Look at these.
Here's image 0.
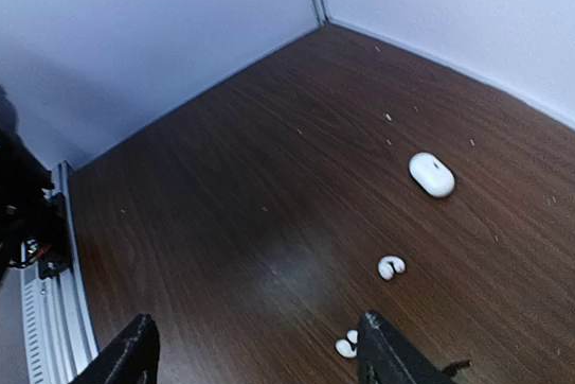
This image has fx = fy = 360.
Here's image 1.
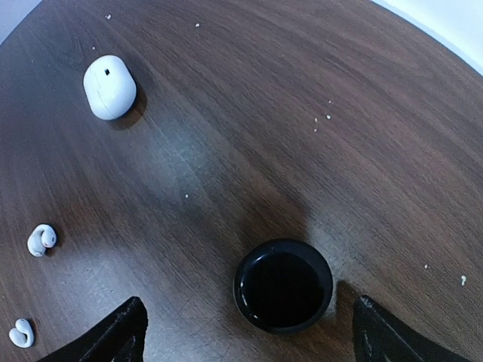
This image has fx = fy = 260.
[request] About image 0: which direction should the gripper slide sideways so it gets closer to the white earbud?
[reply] Right
